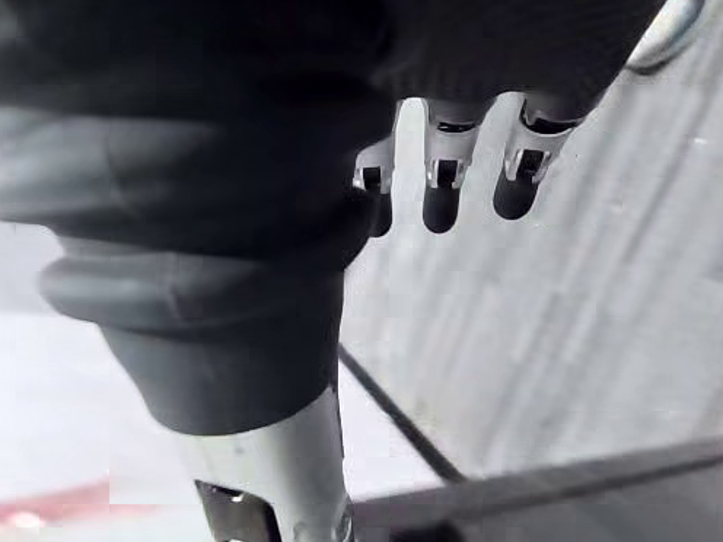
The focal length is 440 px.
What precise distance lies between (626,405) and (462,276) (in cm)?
36.7

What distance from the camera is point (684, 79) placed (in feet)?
1.947

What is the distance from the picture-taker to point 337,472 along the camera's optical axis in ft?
0.250

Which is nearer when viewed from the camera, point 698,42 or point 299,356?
point 299,356

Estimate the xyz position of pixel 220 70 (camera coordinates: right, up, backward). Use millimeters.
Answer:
(-13, 18, -42)

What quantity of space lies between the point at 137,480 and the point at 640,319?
786 millimetres

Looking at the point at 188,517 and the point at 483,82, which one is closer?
the point at 483,82

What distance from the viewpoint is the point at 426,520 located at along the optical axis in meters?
0.164

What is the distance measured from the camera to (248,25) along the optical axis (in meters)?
0.041

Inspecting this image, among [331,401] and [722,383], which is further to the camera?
[722,383]

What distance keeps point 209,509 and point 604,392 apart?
28.36 inches

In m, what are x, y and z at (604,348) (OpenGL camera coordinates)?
(0.374, -0.119, -0.654)

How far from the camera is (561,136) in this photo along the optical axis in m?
0.148

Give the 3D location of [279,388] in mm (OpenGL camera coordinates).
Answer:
(-12, -17, -61)

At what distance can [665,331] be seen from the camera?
58.5 cm

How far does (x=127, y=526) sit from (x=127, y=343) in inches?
27.07

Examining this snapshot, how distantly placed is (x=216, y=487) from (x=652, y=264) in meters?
0.693

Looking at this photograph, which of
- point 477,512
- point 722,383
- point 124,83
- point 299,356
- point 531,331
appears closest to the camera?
point 124,83

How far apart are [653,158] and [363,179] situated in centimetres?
62.5

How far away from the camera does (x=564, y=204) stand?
714 mm

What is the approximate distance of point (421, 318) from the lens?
969 mm

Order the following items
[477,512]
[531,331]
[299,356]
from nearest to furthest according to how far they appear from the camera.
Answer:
[299,356], [477,512], [531,331]

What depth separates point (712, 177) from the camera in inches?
21.89
